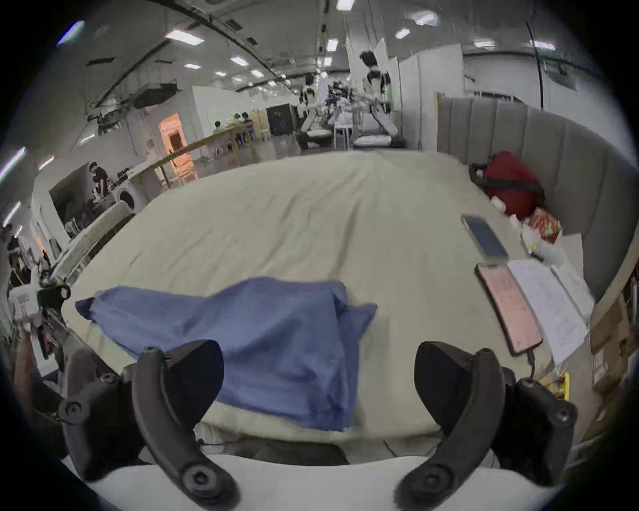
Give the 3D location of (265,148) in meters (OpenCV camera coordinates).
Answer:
(-1.602, -3.159, 4.837)

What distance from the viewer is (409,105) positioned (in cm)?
244.7

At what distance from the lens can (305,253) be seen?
0.327m

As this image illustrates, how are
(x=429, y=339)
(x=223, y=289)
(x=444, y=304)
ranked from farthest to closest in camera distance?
1. (x=223, y=289)
2. (x=444, y=304)
3. (x=429, y=339)

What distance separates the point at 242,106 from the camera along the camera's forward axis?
5.291m

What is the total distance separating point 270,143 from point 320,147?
3.053 metres

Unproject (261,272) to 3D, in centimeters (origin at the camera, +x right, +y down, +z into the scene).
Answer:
(-9.7, 2.8, 30.2)

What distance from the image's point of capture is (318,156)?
94.1 cm

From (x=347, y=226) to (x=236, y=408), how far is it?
351mm

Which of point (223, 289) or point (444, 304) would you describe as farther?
point (223, 289)

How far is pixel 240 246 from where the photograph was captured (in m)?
0.365

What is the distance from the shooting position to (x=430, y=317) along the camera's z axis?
0.212 metres

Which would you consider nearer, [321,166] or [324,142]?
[321,166]

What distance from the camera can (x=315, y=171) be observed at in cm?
70.6

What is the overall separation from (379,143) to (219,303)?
2464 mm

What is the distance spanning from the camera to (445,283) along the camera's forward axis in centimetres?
24.6

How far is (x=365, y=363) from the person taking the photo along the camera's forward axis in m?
0.186

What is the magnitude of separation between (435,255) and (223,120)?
7.703 metres

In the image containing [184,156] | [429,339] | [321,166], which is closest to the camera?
[429,339]

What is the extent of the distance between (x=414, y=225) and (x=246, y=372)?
38.4 centimetres

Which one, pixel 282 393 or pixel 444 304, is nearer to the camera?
pixel 282 393

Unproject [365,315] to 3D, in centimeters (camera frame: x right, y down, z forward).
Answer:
(5.5, 7.1, 21.4)

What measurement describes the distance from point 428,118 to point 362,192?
3.008 metres
